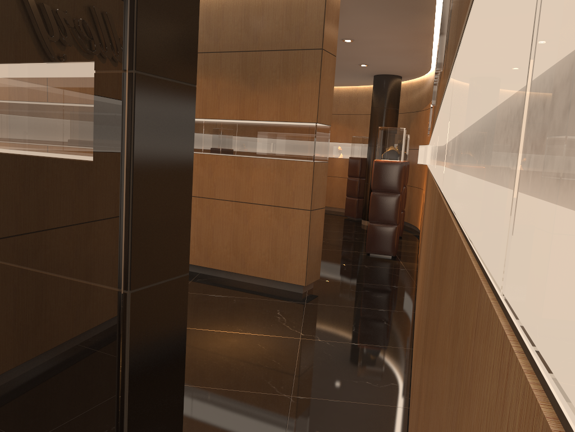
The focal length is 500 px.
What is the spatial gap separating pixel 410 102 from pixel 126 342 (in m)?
10.5

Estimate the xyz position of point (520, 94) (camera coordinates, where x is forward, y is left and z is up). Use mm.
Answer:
(358, -167, 87)

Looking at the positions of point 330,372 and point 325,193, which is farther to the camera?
point 325,193

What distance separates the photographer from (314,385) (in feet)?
11.0

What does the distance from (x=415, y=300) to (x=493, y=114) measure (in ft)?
17.3

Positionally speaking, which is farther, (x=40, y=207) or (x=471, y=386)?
(x=40, y=207)

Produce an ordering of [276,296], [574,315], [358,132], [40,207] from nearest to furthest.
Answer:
[574,315] < [40,207] < [276,296] < [358,132]

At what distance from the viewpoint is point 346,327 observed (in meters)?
4.52

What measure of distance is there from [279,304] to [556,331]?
194 inches

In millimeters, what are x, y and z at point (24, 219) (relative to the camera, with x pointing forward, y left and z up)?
(1493, 787, -9)

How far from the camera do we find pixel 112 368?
6.63ft

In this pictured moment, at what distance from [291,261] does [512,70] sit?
510 cm

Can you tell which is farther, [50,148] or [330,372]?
[330,372]

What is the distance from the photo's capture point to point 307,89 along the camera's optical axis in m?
5.20

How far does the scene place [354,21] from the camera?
6.66 metres

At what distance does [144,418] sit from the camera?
7.26 feet

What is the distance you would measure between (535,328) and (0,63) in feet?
4.94

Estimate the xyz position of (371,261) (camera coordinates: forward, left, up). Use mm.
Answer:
(7427, -1252, -674)

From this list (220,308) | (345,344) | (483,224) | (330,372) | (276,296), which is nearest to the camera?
(483,224)

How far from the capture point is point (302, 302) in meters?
5.18

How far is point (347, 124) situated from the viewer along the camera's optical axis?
13.2 m

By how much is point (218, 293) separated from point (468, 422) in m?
4.98

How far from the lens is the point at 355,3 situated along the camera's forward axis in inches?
230
